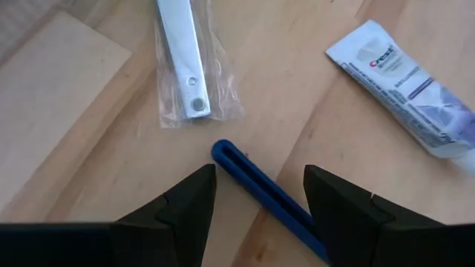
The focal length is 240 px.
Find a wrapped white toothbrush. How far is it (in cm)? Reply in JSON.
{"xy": [185, 60], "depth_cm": 11.5}
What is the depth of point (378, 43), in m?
0.131
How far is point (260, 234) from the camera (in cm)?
10.9
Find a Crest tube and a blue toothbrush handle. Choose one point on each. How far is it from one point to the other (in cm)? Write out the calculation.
Crest tube: pixel (404, 78), depth ≈ 12.2 cm
Blue toothbrush handle: pixel (252, 182), depth ≈ 10.9 cm
Gap across the image ≈ 9.3 cm
Depth gap = 12.2 - 10.9 = 1.3 cm
Distance = √(gap across the image² + depth gap²) = √(9.3² + 1.3²) = 9.4 cm
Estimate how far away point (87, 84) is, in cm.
11.1
